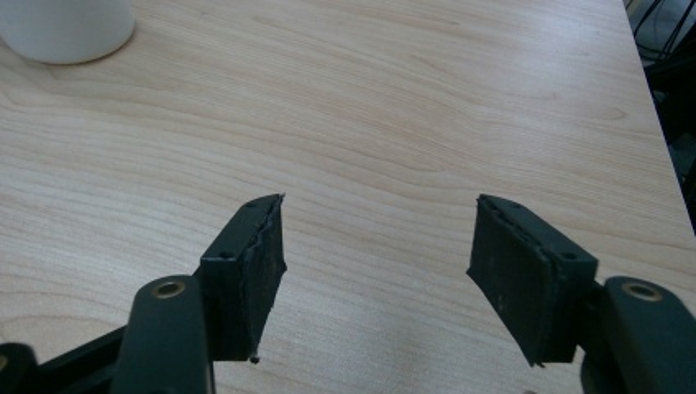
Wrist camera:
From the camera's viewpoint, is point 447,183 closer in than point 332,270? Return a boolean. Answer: False
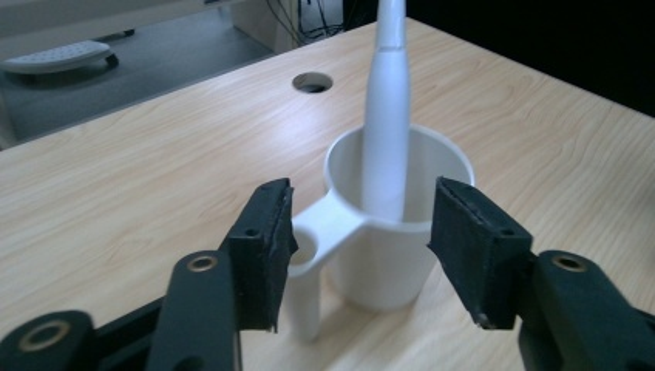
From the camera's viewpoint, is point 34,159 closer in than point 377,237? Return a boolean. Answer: False
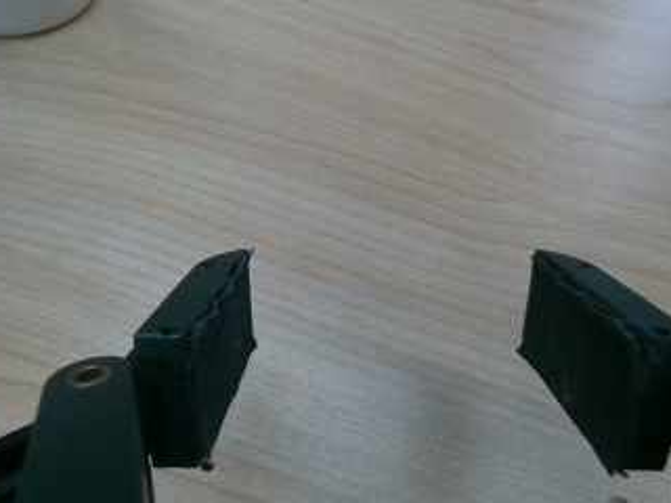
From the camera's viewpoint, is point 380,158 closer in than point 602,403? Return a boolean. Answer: False
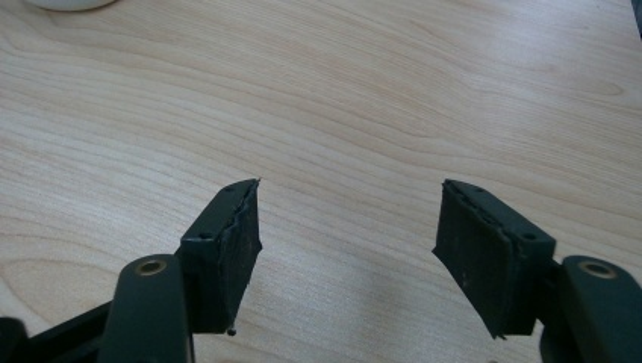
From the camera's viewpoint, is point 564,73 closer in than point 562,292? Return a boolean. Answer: False
